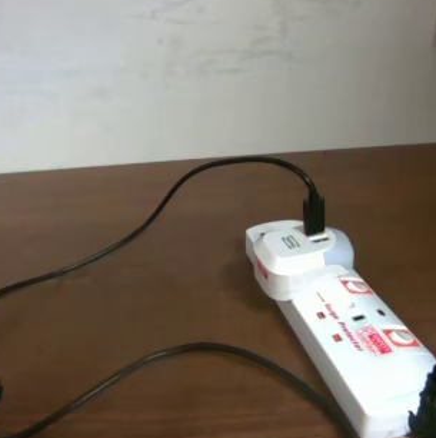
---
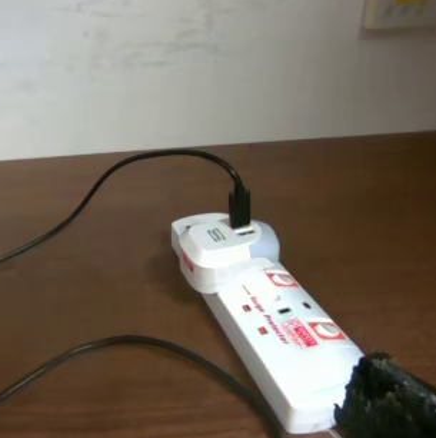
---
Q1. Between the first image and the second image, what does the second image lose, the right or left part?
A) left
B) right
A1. A

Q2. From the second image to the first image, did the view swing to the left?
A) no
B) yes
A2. B

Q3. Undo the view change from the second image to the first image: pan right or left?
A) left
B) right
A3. B

